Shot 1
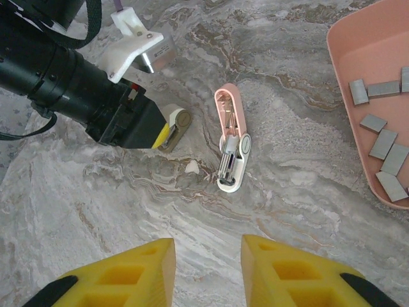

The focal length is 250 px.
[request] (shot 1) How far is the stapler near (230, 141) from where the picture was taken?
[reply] 276 millimeters
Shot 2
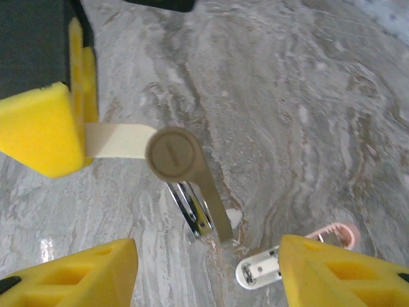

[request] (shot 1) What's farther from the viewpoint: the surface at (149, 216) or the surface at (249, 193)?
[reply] the surface at (149, 216)
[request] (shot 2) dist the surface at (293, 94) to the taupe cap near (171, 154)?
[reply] 304 millimeters
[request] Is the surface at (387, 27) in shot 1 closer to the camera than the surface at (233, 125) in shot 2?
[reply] yes
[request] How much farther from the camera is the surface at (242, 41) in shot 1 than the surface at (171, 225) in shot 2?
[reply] 83 millimeters
